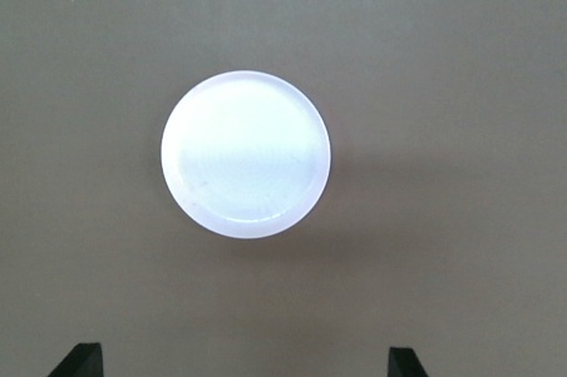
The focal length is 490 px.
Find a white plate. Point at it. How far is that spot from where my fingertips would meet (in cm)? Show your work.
Where the fingertips would meet: pixel (249, 358), depth ≈ 16.4 cm
White plate: pixel (243, 154), depth ≈ 54.8 cm
Ahead = object depth - fingertip depth = 54.8 - 16.4 = 38.4 cm
Right of the fingertips ≈ -3.2 cm
Down from the fingertips ≈ -9.1 cm
Total distance = sqrt(ahead^2 + right^2 + down^2) = sqrt(38.4^2 + (-3.2)^2 + (-9.1)^2) = 39.6 cm
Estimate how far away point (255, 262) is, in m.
0.575
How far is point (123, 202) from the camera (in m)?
0.565
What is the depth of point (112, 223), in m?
0.570
